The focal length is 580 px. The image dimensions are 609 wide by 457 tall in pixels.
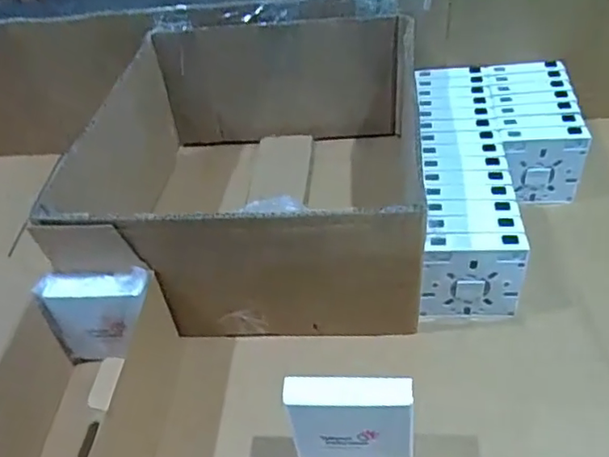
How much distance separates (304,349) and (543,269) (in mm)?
248

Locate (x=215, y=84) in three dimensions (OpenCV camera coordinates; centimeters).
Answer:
(-10.8, -17.4, 70.2)

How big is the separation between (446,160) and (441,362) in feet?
0.636

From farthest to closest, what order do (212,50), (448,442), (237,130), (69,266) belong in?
(237,130) > (212,50) > (69,266) > (448,442)

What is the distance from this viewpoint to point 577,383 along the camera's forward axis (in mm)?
471

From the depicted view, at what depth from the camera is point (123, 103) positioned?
607 millimetres

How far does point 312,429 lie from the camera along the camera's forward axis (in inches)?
16.25

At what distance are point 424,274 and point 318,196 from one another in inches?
8.08

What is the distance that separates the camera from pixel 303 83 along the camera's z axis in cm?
69.8

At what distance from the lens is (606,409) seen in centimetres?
45.1

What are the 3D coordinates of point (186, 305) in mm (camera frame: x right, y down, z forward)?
(-103, 68, 512)

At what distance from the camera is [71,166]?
0.515 metres

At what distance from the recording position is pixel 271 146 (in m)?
0.753

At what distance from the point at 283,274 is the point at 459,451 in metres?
0.195

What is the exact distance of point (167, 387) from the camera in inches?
19.54

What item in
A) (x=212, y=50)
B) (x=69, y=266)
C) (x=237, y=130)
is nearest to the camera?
(x=69, y=266)

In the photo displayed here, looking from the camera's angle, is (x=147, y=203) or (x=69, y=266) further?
(x=147, y=203)

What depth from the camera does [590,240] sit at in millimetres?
597

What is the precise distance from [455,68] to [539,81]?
0.313 ft

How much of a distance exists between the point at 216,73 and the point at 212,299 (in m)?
0.307

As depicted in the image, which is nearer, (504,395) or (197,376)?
(504,395)

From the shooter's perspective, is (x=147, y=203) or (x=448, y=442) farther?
(x=147, y=203)

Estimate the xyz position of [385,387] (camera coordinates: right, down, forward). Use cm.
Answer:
(5.4, 10.6, 39.1)
